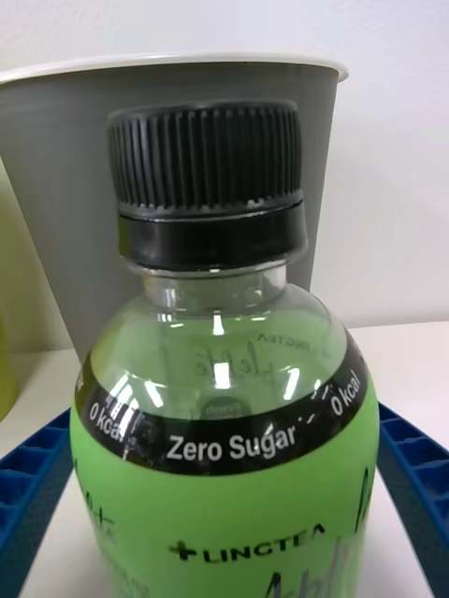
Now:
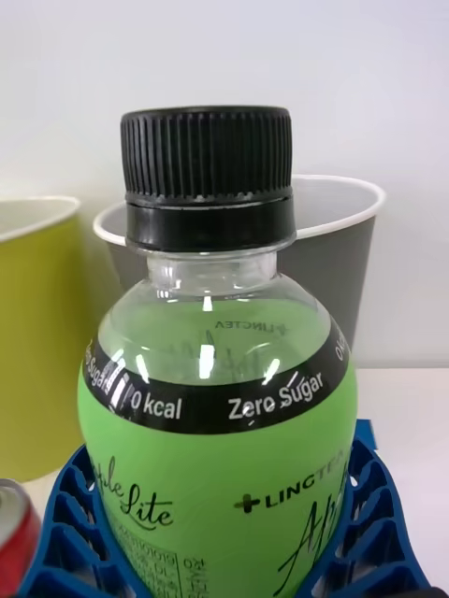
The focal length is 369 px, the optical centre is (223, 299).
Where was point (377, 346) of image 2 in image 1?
[335, 304]
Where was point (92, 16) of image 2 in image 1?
out of view
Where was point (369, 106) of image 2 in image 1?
[316, 16]
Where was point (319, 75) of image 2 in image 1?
out of view
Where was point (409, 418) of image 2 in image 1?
[378, 371]
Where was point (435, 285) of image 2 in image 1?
[391, 230]
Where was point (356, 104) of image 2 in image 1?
[302, 13]
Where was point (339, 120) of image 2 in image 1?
[284, 33]
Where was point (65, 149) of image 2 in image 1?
out of view
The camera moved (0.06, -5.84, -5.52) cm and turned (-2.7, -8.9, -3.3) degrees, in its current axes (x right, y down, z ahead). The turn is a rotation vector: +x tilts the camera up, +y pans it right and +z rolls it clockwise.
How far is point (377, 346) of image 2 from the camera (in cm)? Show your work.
In image 1: (335, 304)
Lens distortion: small
With the camera's turn undone = (335, 304) rotated by (2.7, 8.9, 3.3) degrees = (401, 295)
Parallax in y = 295 - 346 = -51 px
Pixels from centre = 295 - 299 = -4 px
Depth = (focal length × move down - pixels from centre × move ahead) / parallax = (369 × (-5.84) - (-4) × (-5.52)) / (-51) = (-2154.96 - 22.08) / (-51) = -2177.04 / (-51) = 42.7 cm
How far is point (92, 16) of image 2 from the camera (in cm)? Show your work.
In image 1: out of view, so can't triangulate
Depth by eye ≈ 29.1 cm
